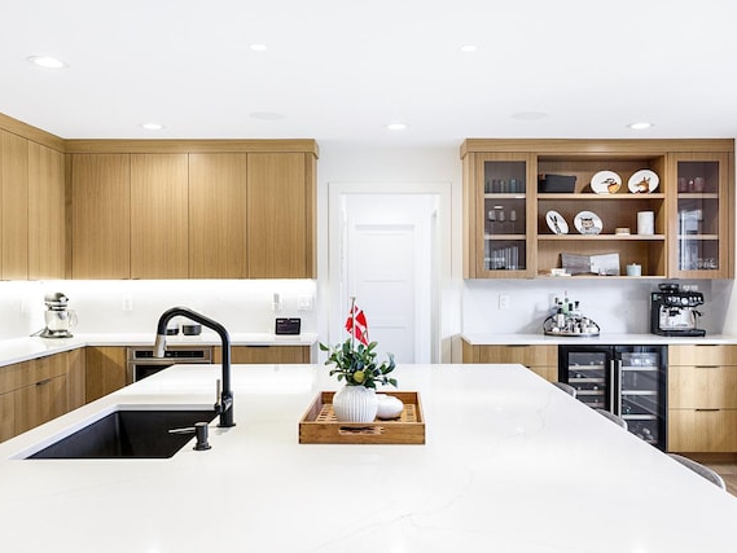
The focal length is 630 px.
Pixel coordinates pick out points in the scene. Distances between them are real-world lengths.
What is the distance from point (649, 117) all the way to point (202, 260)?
11.1 ft

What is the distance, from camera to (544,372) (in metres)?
4.58

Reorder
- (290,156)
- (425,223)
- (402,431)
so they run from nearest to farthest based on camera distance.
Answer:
(402,431) < (290,156) < (425,223)

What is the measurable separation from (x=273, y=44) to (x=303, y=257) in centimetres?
221

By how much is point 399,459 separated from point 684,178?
4230mm

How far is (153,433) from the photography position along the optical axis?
233 centimetres

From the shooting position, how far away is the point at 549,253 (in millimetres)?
5175

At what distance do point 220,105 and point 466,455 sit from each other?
2.98 meters

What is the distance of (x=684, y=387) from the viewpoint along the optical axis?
15.0 feet

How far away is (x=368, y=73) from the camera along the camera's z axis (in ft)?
10.8

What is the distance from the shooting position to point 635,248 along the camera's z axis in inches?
204

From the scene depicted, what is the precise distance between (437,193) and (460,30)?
8.45 ft

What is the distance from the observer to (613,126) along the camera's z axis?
14.5 ft

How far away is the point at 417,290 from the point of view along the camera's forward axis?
720 centimetres

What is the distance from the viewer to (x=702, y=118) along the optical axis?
4.17 metres

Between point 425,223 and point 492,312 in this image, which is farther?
point 425,223

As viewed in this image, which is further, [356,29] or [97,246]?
[97,246]

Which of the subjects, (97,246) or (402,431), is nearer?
(402,431)

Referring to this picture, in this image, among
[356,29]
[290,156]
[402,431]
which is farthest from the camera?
[290,156]

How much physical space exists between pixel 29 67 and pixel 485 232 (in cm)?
319

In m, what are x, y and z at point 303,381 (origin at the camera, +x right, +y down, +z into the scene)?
(-0.28, 0.46, 2.78)

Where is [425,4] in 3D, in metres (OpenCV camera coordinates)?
(0.22, -1.06, 2.45)

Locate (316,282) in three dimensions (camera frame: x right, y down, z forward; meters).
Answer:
(-0.43, 0.05, 5.21)
